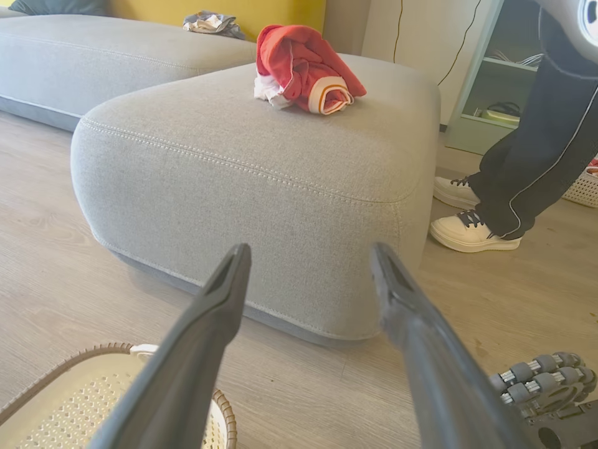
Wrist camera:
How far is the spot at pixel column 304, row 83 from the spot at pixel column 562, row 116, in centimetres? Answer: 52.5 cm.
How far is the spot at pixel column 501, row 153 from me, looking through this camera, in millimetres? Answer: 746 mm.
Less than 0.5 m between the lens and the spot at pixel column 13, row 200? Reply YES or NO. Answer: NO.
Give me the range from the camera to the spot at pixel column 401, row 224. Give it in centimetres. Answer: 37.6 cm.
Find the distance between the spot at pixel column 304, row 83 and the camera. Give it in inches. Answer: 17.8 in.
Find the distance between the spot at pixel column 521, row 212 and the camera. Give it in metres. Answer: 0.738 m.
